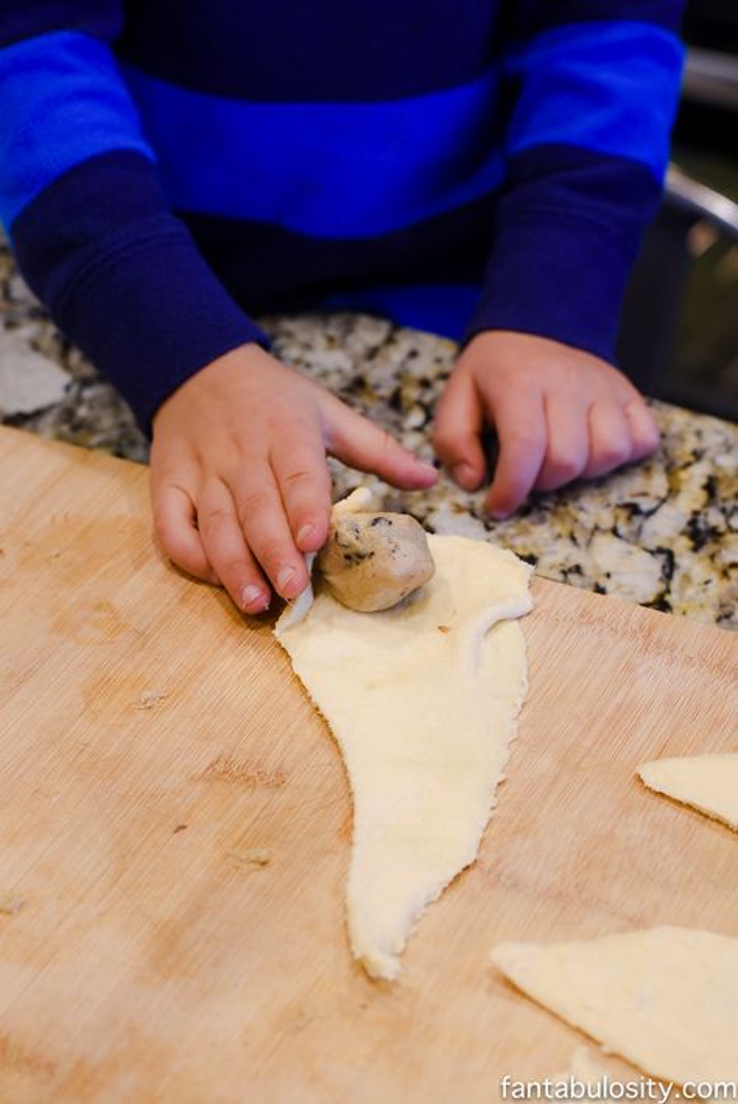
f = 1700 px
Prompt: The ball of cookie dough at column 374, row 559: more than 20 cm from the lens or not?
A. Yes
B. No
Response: A.

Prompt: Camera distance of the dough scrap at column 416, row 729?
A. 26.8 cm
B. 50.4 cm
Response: B.

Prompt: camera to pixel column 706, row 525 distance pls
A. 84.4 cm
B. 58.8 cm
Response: B.

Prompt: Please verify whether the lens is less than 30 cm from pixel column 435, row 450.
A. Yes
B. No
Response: B.

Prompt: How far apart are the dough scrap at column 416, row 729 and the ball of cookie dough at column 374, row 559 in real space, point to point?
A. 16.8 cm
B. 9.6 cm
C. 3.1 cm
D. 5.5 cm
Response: D.

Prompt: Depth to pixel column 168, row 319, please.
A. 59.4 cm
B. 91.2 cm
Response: A.

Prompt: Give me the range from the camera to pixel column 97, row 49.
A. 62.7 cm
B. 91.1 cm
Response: A.

